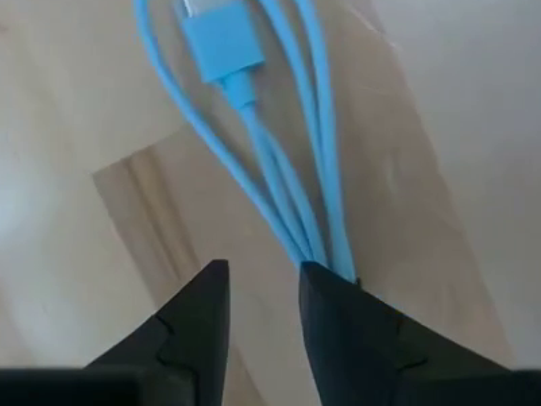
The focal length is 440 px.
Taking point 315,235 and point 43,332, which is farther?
point 43,332

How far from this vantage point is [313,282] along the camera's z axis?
0.308 ft

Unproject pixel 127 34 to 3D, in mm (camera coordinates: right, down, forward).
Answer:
(-38, -45, 112)

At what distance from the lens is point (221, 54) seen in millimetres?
101

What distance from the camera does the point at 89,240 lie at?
0.130 meters

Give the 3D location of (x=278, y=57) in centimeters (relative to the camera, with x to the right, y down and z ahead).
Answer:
(0.2, -3.5, 10.6)

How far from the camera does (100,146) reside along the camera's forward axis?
12.1cm

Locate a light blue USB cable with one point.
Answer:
(250, 107)

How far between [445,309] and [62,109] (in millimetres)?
117

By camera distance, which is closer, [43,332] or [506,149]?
[506,149]

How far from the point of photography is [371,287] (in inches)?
4.65

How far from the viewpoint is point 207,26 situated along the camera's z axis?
0.329 feet

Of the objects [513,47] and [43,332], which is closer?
[513,47]

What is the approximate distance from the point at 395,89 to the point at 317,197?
0.031 metres

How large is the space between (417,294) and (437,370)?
0.058 metres

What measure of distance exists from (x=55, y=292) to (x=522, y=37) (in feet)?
0.475

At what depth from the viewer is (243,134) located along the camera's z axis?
0.368 ft

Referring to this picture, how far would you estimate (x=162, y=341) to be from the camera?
2.51 inches
